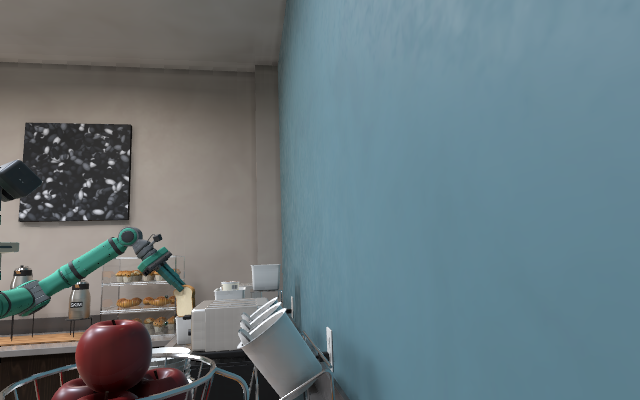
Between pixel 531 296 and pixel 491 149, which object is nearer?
pixel 531 296

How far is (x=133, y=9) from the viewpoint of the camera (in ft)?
8.122

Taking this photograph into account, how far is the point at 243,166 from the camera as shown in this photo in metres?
3.220

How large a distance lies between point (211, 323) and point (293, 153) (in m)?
1.125

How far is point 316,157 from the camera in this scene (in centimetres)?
141.2

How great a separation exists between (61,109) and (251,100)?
142.1 centimetres

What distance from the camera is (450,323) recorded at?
1.551ft

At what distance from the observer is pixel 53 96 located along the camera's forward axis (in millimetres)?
3061

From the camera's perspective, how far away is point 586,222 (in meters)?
0.280

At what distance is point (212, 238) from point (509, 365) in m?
2.911

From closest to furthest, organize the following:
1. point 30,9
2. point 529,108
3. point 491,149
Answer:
point 529,108
point 491,149
point 30,9

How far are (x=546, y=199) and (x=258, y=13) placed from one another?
2598mm

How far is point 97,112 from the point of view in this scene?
3096 mm

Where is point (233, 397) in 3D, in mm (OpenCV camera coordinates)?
(-257, 586, 1200)

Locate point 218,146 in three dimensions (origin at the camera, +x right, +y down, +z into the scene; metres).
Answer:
(-0.805, -0.424, 3.211)

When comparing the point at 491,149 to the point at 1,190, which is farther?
the point at 1,190

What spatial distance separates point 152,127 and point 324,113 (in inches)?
91.64

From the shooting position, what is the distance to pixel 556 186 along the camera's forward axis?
307 mm

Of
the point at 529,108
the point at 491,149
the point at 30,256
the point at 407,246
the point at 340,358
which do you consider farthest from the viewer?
the point at 30,256

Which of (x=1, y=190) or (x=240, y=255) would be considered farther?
(x=240, y=255)

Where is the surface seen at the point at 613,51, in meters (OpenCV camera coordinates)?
(0.187, -0.094, 0.257)

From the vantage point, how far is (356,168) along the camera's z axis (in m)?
0.883

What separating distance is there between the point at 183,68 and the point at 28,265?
183.9cm
